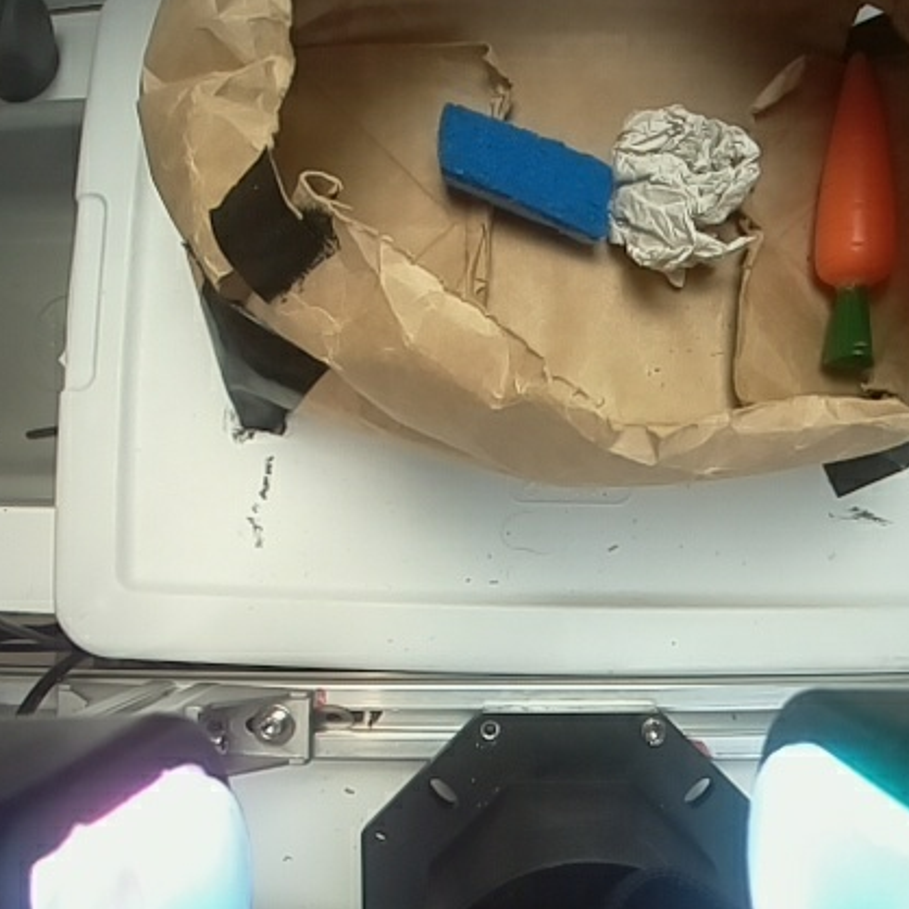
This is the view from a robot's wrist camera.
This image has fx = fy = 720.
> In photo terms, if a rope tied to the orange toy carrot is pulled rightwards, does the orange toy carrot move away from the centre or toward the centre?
away from the centre
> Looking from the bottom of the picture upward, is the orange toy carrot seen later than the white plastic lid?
yes
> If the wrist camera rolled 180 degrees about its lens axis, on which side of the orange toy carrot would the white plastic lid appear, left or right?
right
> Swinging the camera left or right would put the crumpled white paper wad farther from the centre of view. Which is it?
left
